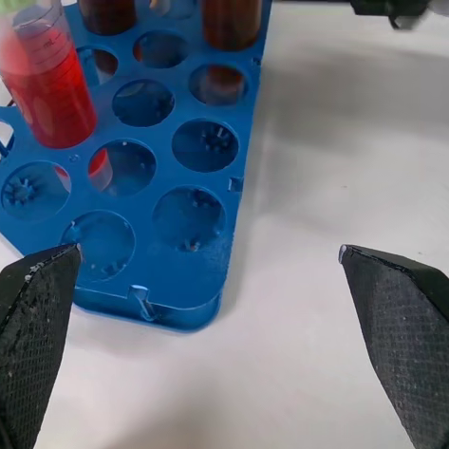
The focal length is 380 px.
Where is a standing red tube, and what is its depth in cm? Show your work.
Location: (51, 90)
Edges: (2, 80), (70, 37)
Size in the image = √((70 - 2)² + (80 - 37)²) = 80 px
Real size ≈ 2.7 cm
Depth = focal length · real size / size in the image = 380 · 2.7 / 80 = 12.8 cm
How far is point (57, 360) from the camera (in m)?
0.083
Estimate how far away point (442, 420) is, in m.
0.064
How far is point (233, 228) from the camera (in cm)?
14.3
